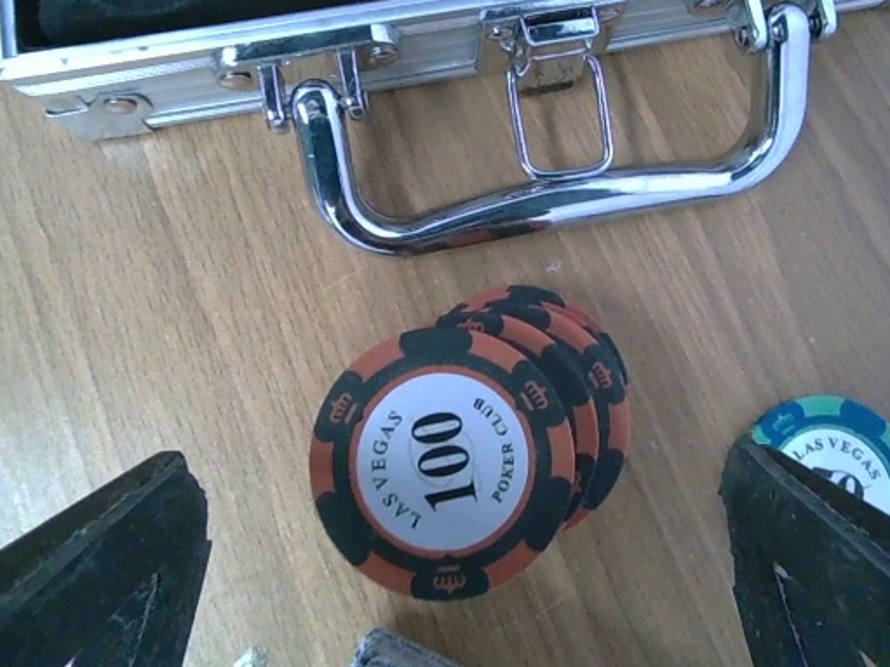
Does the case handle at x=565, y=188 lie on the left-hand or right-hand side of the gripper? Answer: right
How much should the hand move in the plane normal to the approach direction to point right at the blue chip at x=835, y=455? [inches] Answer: right by 3.0, down by 1.1
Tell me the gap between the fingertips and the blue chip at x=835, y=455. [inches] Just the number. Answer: 3.5
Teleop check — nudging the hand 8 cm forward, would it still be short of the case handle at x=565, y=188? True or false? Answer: false
